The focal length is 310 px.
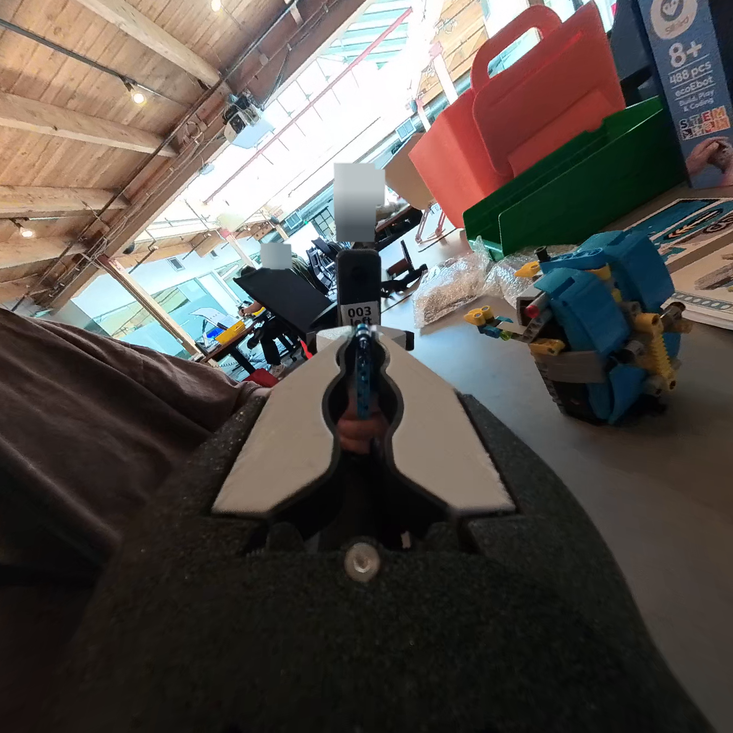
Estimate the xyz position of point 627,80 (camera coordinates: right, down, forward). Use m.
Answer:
(0.597, -0.654, 0.704)

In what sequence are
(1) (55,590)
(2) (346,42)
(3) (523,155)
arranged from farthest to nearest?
1. (2) (346,42)
2. (3) (523,155)
3. (1) (55,590)

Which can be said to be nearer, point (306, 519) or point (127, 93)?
point (306, 519)

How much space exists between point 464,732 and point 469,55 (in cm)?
709.5

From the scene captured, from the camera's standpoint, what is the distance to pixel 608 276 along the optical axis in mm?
171

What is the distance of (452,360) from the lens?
40.4 cm

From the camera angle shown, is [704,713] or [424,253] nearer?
[704,713]

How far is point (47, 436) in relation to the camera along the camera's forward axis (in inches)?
10.96

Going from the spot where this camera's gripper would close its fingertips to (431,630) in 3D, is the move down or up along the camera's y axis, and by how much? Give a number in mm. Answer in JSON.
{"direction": "down", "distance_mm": 53}

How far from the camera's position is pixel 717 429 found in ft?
0.586

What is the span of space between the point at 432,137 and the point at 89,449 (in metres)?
0.823

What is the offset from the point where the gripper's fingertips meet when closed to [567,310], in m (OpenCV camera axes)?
(0.112, -0.016, 0.018)

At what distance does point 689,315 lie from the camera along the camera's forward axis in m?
0.245

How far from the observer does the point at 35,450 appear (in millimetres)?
266

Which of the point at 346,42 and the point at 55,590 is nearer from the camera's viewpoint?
the point at 55,590

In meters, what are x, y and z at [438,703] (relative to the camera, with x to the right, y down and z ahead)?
(0.009, 0.042, 0.038)

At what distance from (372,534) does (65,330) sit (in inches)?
16.06

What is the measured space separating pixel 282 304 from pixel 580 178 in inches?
45.68

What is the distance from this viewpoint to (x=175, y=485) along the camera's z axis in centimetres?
6.8

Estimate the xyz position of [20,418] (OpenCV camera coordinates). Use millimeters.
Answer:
(-304, 46, 270)

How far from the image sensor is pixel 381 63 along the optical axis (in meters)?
4.897

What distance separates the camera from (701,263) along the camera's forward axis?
0.281 meters

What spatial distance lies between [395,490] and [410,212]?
3.171 meters

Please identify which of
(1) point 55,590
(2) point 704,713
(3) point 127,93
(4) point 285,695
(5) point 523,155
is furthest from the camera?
(3) point 127,93

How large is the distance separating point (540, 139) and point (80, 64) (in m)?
4.555

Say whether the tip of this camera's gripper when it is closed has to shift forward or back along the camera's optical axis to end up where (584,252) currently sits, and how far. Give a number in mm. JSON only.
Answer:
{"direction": "forward", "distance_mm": 25}

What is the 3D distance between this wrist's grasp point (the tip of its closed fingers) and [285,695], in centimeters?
12.7
